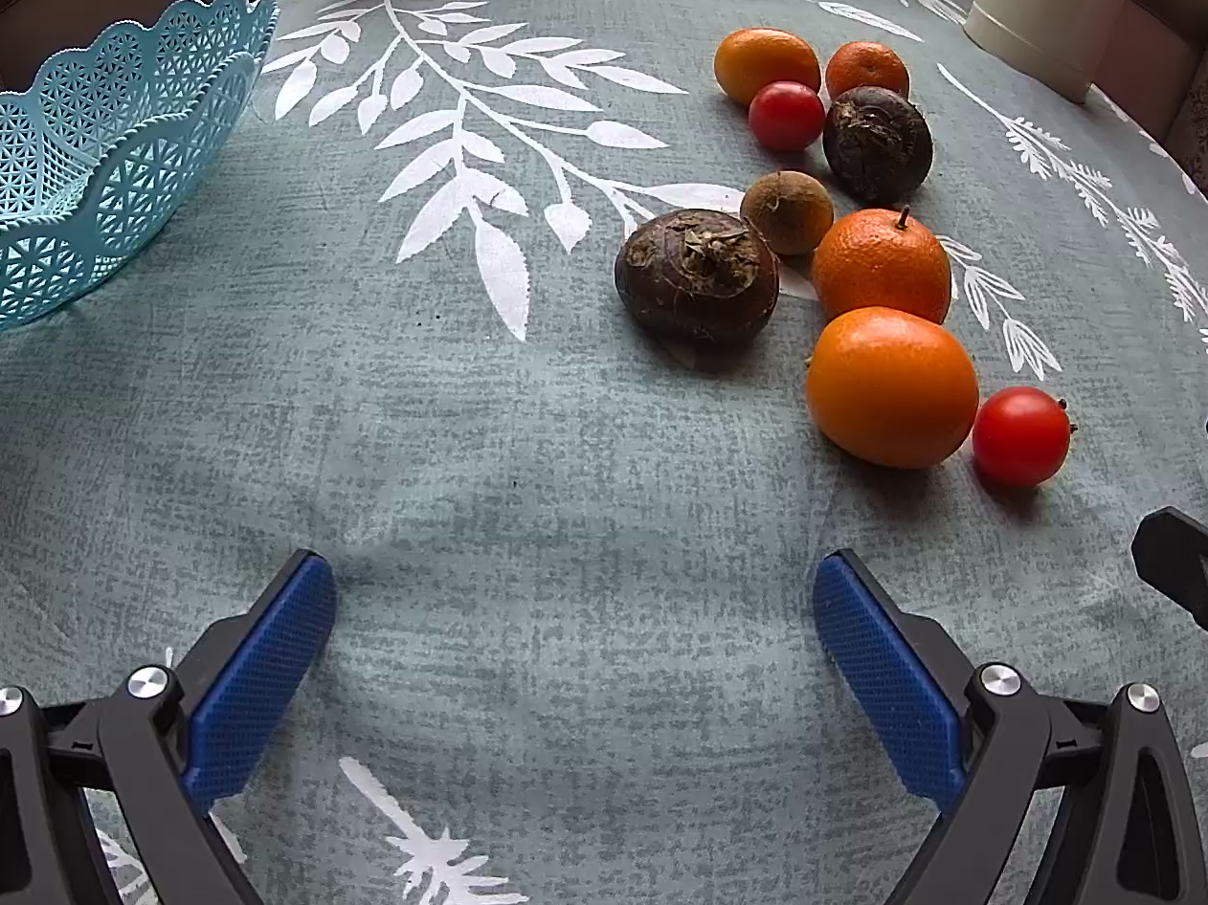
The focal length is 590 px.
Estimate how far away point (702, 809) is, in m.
0.086
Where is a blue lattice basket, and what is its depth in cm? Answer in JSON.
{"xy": [105, 182], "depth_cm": 10.5}
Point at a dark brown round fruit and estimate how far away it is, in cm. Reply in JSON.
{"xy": [696, 273], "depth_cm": 13.5}
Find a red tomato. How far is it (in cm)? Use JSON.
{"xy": [1019, 436], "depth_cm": 10.9}
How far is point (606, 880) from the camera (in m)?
0.080
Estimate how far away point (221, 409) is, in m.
0.130
